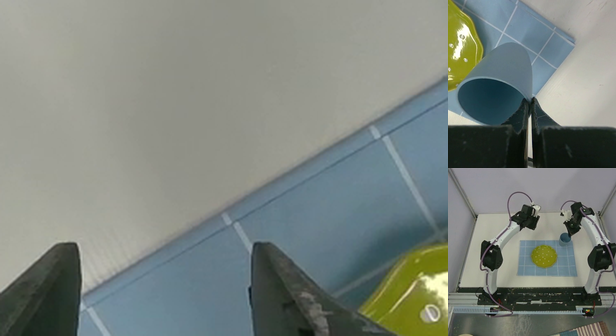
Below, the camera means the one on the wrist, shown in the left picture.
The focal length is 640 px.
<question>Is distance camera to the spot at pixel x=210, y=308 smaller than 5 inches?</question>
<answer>No.</answer>
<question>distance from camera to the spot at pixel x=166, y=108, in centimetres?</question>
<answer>Roughly 30.8 centimetres.</answer>
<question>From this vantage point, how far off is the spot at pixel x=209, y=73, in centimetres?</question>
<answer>That's 30.8 centimetres.</answer>
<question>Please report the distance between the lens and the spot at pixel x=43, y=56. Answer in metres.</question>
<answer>The depth is 0.305 metres.</answer>
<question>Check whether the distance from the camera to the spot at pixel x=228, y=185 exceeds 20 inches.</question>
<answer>No.</answer>
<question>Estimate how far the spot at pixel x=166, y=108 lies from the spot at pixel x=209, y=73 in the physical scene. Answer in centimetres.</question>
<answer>About 2.7 centimetres.</answer>
